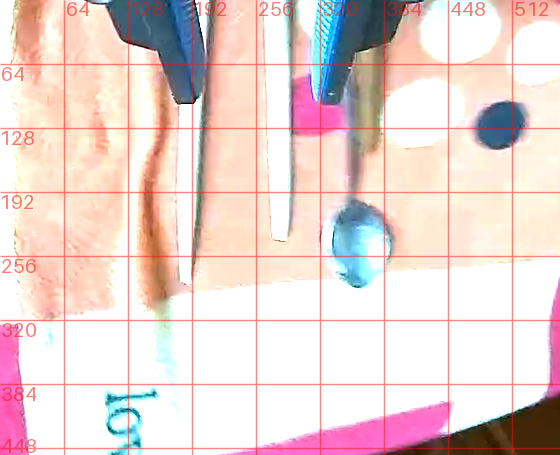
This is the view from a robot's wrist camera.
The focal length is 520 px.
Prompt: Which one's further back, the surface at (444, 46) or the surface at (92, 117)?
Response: The surface at (444, 46).

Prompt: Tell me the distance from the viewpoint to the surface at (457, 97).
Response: Approximately 22.0 cm.

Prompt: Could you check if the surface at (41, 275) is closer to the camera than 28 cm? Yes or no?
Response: Yes.

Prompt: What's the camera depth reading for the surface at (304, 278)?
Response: Approximately 25.1 cm.

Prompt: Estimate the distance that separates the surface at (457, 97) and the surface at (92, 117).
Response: Approximately 15.5 cm.

